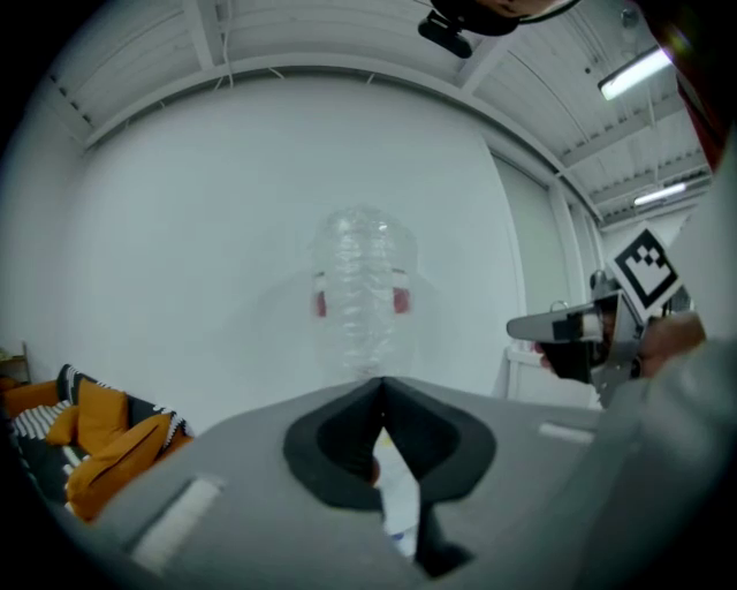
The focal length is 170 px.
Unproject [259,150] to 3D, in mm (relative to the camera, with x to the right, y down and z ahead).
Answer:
(-523, -643, 566)

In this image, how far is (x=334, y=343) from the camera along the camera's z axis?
1.273 feet

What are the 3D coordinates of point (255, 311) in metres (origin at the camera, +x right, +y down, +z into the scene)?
(-0.412, 0.067, 0.524)

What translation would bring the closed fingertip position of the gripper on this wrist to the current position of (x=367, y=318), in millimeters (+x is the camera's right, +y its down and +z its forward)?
(-25, 10, 299)

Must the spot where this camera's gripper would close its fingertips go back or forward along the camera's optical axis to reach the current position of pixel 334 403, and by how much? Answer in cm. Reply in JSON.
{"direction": "back", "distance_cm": 3.8}

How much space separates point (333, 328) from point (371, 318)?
0.09 m

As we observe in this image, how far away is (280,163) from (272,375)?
84.6cm

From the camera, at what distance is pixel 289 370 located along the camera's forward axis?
1.733ft

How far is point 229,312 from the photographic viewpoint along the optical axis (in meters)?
0.50

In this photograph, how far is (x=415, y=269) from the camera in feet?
2.26

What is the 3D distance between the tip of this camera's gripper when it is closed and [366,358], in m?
0.31

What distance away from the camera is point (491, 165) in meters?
1.00

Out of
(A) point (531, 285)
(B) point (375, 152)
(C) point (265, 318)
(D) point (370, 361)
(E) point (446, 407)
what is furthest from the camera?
(A) point (531, 285)

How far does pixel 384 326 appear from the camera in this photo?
429 mm

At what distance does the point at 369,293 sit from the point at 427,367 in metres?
0.45

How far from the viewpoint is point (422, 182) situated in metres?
0.76

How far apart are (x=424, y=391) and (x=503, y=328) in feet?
3.40

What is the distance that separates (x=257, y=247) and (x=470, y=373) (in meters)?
1.06

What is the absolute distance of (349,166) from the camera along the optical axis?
2.181 ft

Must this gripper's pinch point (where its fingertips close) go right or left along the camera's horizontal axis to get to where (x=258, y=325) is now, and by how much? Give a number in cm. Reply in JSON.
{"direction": "left", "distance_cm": 40.6}

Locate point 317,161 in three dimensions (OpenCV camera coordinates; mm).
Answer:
(-252, -568, 630)

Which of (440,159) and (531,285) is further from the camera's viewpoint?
(531,285)

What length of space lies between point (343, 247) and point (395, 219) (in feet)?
1.26

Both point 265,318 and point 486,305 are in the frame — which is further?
point 486,305

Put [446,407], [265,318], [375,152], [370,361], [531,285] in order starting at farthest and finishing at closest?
[531,285] > [375,152] > [265,318] > [370,361] > [446,407]

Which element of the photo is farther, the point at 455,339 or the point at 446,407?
the point at 455,339

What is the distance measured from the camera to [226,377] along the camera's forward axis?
471 mm
